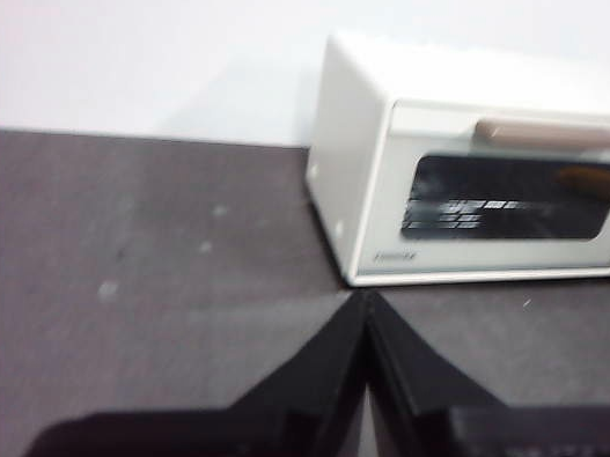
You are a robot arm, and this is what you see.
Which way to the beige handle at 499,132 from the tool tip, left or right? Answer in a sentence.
For alignment with the beige handle at 499,132, the direction of travel is right.
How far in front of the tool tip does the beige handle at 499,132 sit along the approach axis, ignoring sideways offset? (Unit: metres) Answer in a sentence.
Along the gripper's pointing direction, the beige handle at 499,132 lies ahead of the fingertips by 0.311 metres.
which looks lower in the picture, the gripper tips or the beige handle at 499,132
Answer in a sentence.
The gripper tips are lower in the picture.
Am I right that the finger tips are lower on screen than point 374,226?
Yes.
